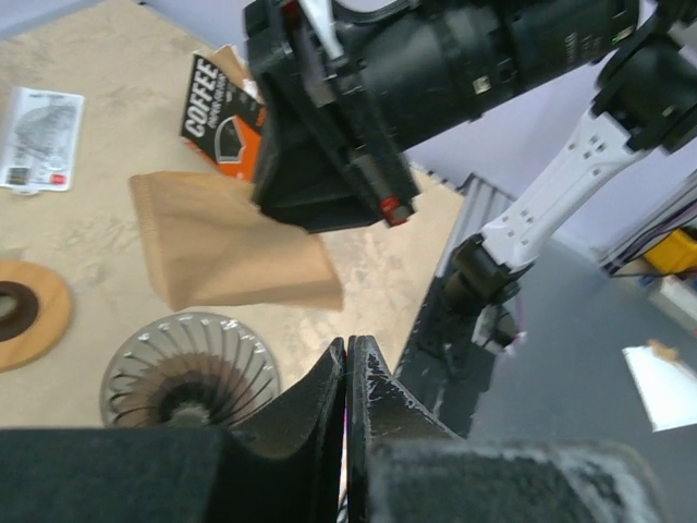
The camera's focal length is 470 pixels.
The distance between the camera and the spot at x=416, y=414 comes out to 8.3cm.
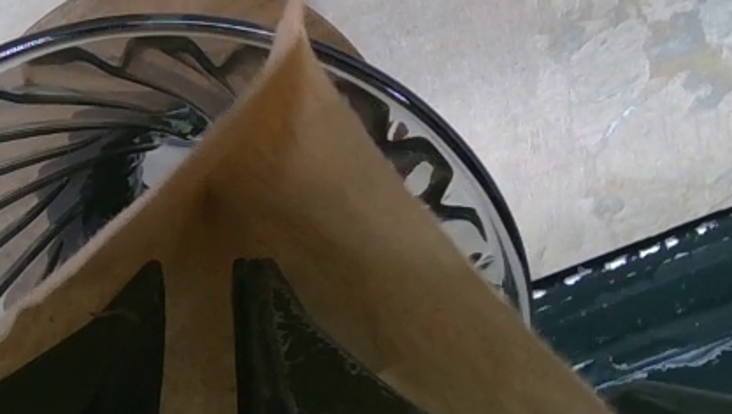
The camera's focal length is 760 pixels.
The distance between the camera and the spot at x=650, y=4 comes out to 31.6cm.
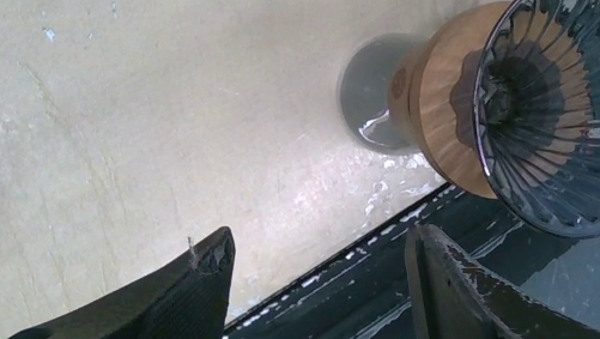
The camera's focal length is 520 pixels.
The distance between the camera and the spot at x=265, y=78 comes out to 36.3cm.
